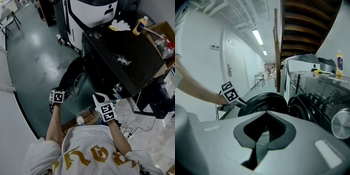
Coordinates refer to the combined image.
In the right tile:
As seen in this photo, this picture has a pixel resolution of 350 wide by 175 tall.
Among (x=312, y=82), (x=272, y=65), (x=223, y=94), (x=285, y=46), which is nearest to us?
(x=312, y=82)

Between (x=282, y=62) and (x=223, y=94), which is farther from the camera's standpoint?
(x=282, y=62)

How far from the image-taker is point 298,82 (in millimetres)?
260

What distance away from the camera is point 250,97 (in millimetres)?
1767

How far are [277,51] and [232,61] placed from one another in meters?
1.362

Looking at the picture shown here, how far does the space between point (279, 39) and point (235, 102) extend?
1936 mm

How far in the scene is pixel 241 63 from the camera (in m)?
1.692

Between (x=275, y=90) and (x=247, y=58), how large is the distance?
180.9cm

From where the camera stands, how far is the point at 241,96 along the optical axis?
1689 millimetres

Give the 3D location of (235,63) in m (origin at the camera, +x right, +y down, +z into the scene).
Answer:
(-0.825, -0.723, 1.416)

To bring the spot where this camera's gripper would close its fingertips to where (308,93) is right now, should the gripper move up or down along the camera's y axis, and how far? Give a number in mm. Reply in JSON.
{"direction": "up", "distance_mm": 24}

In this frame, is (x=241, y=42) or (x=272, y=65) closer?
(x=241, y=42)

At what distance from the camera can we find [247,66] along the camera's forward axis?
2.099 meters

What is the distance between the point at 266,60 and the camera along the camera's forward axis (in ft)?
12.351

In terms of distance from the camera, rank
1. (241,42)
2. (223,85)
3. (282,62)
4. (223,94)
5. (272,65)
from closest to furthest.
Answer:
(223,94) → (223,85) → (282,62) → (241,42) → (272,65)

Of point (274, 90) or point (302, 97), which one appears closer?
point (302, 97)

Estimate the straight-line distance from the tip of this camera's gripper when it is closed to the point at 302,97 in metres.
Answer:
0.219

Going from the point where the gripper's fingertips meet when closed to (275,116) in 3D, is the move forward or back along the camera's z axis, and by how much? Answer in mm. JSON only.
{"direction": "back", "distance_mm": 27}

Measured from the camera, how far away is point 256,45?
268.8 cm

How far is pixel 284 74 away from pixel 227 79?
126.5 cm

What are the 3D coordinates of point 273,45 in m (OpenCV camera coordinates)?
(0.603, -2.562, 2.565)

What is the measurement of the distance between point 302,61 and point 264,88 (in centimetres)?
195.3

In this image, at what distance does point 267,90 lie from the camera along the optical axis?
2160 millimetres

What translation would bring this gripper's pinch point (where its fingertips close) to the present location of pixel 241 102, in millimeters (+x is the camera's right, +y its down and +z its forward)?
(-125, 36, 178)

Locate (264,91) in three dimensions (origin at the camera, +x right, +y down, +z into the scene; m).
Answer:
(0.086, 0.170, 2.047)

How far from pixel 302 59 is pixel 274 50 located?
1.234 meters

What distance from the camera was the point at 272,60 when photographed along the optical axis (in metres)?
3.670
